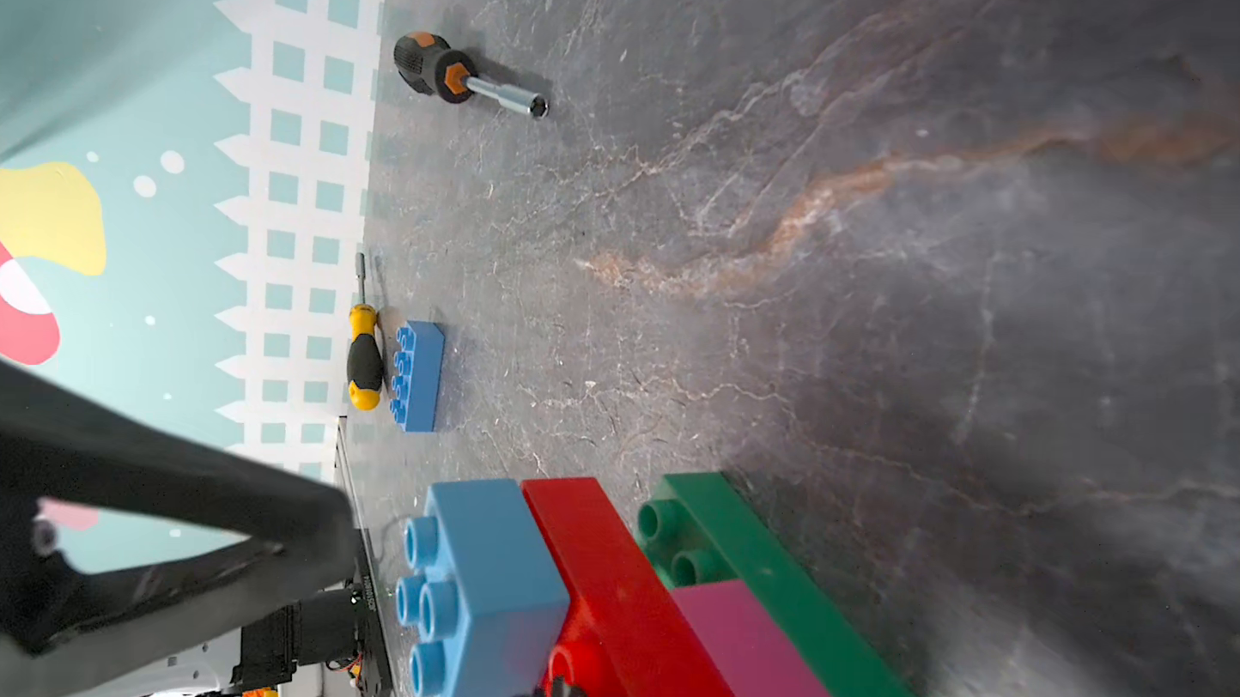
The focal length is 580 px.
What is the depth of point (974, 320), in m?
0.100
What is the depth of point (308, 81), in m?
0.629
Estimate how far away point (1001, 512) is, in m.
0.096
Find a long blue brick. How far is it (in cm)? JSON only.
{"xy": [419, 374], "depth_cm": 38.1}
